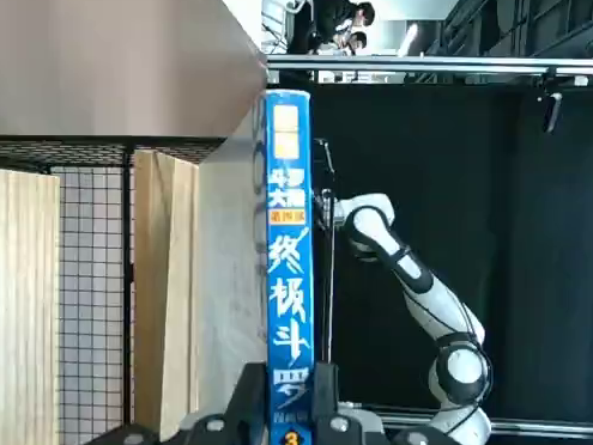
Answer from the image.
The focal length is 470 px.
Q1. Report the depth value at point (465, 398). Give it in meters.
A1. 0.899 meters

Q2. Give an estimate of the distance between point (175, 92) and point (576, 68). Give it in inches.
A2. 45.7 inches

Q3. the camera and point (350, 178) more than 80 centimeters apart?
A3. yes

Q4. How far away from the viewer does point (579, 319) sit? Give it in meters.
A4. 1.433 meters

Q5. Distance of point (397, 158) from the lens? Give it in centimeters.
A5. 145.2 centimeters

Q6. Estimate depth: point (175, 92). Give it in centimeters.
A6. 71.9 centimeters

